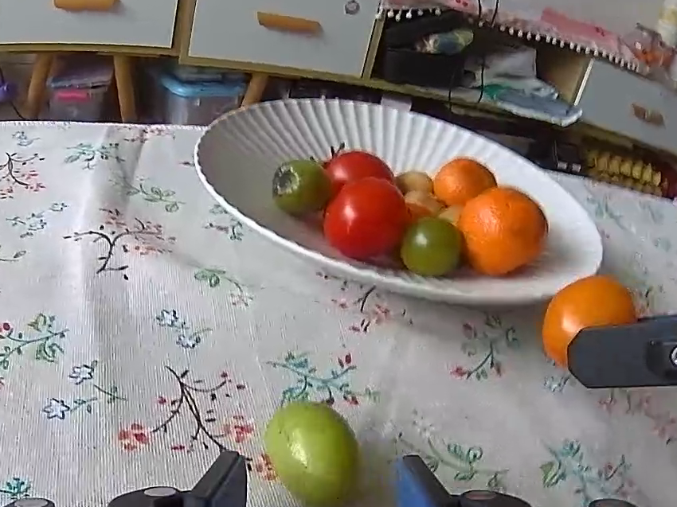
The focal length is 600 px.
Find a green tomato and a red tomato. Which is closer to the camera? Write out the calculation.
Green tomato: at (309, 446), depth ≈ 17.1 cm
Red tomato: at (367, 219), depth ≈ 24.6 cm
Depths: 17.1 < 24.6
Closer: green tomato
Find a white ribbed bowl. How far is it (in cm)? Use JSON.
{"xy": [243, 147], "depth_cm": 30.5}
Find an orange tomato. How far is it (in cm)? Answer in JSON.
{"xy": [588, 302], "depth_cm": 17.6}
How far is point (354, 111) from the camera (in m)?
0.365
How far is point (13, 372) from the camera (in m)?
0.195
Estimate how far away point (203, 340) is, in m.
0.231
